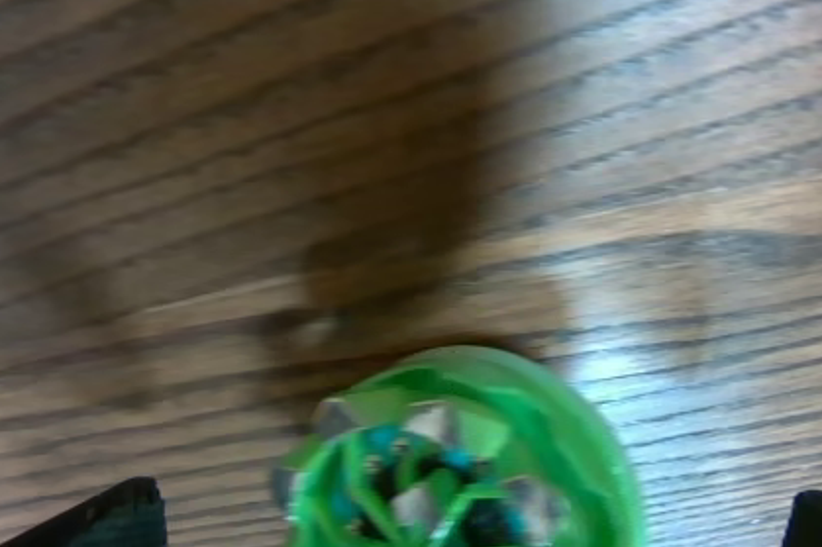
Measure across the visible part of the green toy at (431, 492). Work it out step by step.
True size ≈ 5.0 cm
Edges: (289, 492), (640, 492)
Size in pixels = 640 - 289 = 351 px
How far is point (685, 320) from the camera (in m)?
0.106
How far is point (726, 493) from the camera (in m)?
0.125
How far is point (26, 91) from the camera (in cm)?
8.4
